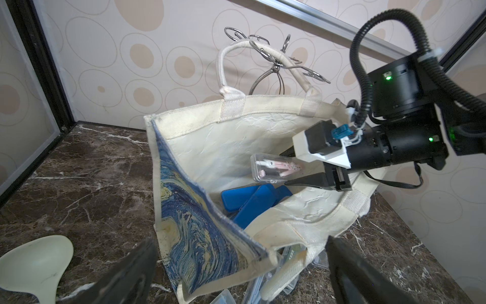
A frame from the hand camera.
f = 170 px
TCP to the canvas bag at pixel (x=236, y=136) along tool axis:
20.0 cm
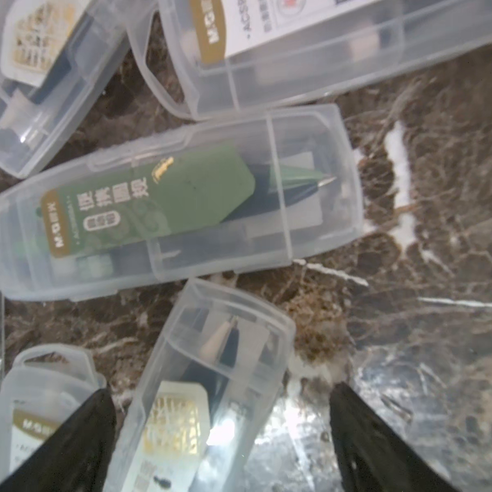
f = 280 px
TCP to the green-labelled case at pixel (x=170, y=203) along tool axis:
2.1 cm
